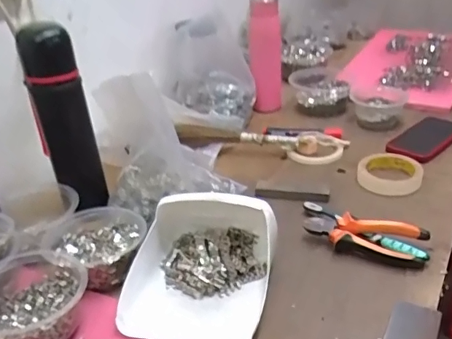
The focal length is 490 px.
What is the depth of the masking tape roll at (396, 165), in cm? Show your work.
Edge pixels: (356, 170), (422, 178)
Actual size ≈ 10.6 cm
Size in pixels = √((422 - 356)² + (178 - 170)²) = 66 px
Distance = focal length × actual size / size in pixels = 490 × 10.6 / 66 = 78.7 cm
